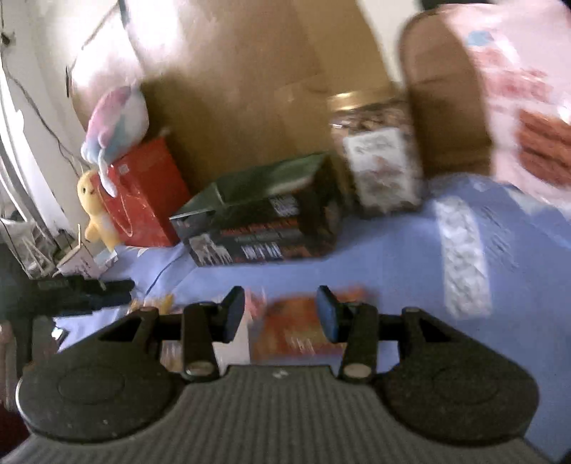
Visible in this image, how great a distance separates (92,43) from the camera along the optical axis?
16.10 inches

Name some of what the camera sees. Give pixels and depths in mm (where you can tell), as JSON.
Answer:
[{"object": "orange snack packet", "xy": [299, 332], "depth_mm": 190}, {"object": "pink snack bag", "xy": [527, 106]}, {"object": "pastel plush", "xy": [114, 125], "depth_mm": 382}, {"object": "nut jar", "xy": [378, 157], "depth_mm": 285}, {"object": "yellow plush", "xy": [96, 207], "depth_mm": 549}, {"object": "dark snack box", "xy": [264, 221]}]

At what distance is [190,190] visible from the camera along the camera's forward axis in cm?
57.1

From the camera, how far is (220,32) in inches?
13.27

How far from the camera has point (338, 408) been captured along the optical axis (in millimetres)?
42

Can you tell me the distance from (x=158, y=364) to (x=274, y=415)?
3.1 centimetres

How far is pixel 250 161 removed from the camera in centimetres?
47.9

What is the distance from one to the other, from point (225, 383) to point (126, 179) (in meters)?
0.485

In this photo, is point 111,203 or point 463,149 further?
point 111,203

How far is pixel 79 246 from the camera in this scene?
1.559 ft

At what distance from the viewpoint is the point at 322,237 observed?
10.38 inches

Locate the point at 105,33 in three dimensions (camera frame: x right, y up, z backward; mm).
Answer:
(-392, 445, -385)

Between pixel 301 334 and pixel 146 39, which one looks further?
pixel 146 39

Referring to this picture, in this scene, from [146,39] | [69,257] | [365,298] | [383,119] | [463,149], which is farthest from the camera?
[69,257]

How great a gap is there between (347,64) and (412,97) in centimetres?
10.3

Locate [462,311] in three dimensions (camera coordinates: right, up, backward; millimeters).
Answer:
(123, -55, -139)

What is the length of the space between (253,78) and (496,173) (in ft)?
1.225

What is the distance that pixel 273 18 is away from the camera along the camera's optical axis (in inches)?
11.85
